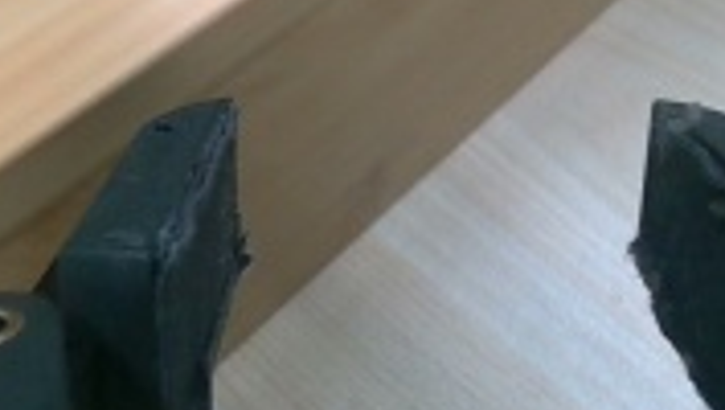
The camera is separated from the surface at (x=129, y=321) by 68 millimeters.
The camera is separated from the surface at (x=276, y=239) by 153 millimeters.
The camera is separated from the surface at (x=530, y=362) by 172 millimeters.
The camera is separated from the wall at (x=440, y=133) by 182 millimeters.
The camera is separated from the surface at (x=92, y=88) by 94 millimeters.
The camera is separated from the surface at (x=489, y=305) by 178 millimeters.
